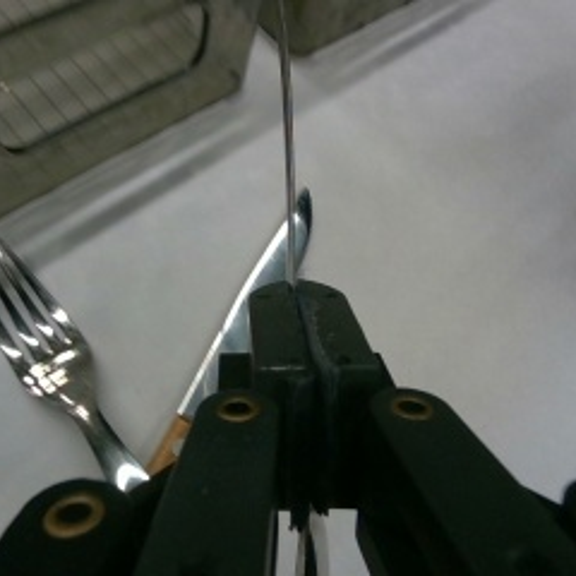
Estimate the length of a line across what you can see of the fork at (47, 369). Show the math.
True span ≈ 2.4 cm
Opposite edges: (24, 387), (86, 341)
Span in the image = √((86 − 24)² + (387 − 341)²) = 77 px
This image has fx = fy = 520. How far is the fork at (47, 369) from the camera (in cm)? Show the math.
Depth = focal length × true span / span in the image = 520 × 2.4 / 77 = 16.2 cm
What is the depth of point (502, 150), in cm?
25.5
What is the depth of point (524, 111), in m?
0.270
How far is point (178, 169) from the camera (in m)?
0.218
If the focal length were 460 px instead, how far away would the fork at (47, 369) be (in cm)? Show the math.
Depth = focal length × true span / span in the image = 460 × 2.4 / 77 = 14.3 cm
